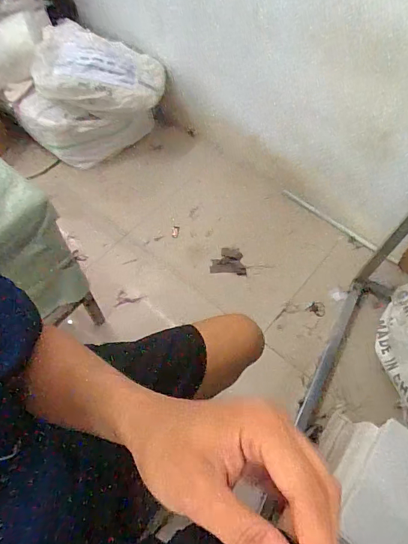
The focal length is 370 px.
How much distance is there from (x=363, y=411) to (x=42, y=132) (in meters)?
1.298

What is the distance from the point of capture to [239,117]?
4.250ft

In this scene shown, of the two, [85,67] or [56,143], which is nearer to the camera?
[85,67]

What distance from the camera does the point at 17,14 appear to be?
100.5cm

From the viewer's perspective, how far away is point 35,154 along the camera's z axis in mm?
1237

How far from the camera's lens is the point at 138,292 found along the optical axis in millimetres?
1185

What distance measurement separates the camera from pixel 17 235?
620mm

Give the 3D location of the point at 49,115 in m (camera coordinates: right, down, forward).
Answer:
(-0.488, -0.493, 1.177)

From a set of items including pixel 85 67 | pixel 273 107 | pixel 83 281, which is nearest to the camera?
pixel 83 281

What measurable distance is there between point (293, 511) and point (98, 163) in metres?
1.280

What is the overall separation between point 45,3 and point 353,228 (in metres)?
1.159

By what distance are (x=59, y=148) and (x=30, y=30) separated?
1.103 feet

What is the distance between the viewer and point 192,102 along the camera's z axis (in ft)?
4.293

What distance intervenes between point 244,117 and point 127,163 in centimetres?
43.9

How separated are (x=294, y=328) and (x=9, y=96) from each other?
113.8 centimetres

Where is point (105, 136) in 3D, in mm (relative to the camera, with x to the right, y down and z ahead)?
(-323, -447, 1227)

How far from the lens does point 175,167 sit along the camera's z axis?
1379mm

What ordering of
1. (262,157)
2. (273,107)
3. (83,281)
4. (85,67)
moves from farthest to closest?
(262,157)
(273,107)
(85,67)
(83,281)

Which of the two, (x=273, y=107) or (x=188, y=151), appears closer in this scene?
(x=273, y=107)

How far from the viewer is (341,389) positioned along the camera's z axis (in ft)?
3.573

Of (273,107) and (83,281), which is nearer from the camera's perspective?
(83,281)

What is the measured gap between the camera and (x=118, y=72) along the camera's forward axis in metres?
1.118

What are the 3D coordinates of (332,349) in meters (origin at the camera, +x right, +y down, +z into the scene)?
(0.398, 0.238, 1.152)
